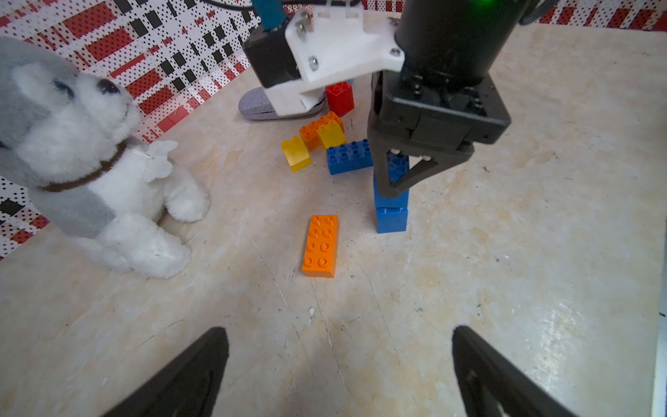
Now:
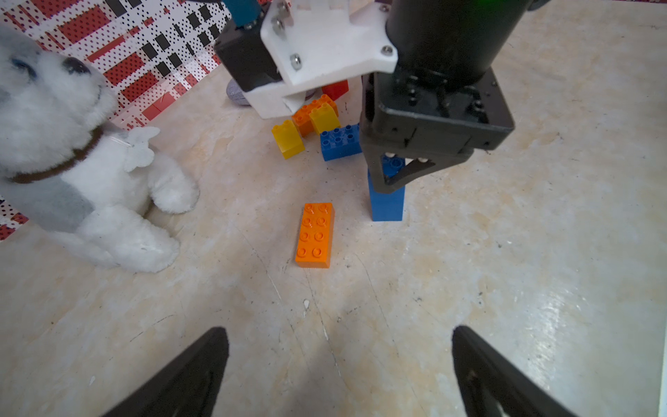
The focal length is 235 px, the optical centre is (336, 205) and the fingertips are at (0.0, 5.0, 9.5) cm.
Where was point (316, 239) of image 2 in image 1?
[322, 249]
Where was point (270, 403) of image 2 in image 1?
[275, 408]
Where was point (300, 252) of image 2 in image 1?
[307, 261]
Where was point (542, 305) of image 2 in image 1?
[538, 318]
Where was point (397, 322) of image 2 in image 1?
[398, 331]
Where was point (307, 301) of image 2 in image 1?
[312, 309]
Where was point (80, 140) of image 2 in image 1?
[107, 153]
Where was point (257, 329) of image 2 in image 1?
[264, 335]
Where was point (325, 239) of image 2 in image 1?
[331, 250]
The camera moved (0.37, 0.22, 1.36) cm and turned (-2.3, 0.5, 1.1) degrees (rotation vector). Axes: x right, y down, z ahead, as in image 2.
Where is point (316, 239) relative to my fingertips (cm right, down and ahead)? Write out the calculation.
Same point in image 1: (322, 249)
Lens distortion: small
Corrected for the turn = (322, 249) rotated by (2.3, -0.5, -1.1) degrees = (321, 240)
Parallax in x = 321 - 316 = 5 px, too small to triangulate
Estimated depth ~ 23.7 cm
Right of the camera ~ -2.0 cm
Down from the camera ~ 3.2 cm
From the fingertips = (right, down, depth) - fingertips = (-2.0, 3.2, 23.7) - (0.0, 5.0, 9.5) = (-2.0, -1.8, 14.2) cm
Between the fingers? no
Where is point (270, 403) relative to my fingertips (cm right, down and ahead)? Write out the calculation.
Same point in image 1: (275, 408)
Lens distortion: small
Corrected for the turn = (275, 408) rotated by (2.3, -0.5, -1.1) degrees = (279, 394)
Parallax in x = 279 - 270 = 9 px, too small to triangulate
Estimated depth ~ 19.5 cm
Right of the camera ~ -5.6 cm
Down from the camera ~ 15.4 cm
From the fingertips = (right, down, depth) - fingertips = (-5.6, 15.4, 19.5) - (0.0, 5.0, 9.5) = (-5.6, 10.4, 10.0) cm
Between the fingers? no
